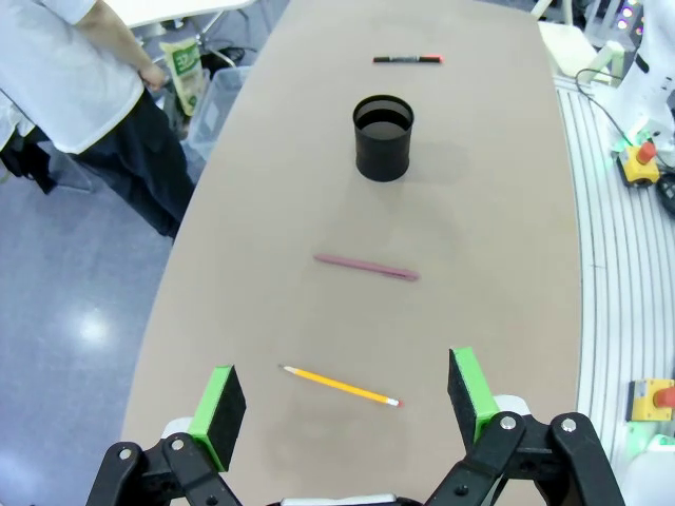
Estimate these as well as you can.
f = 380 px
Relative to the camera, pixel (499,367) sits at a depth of 0.4m.
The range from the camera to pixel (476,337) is 0.5m.
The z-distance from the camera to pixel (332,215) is 0.5m.
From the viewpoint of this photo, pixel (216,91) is 1.8m away.
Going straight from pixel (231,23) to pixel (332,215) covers 2.5m.
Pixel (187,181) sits 1.2m from the camera.
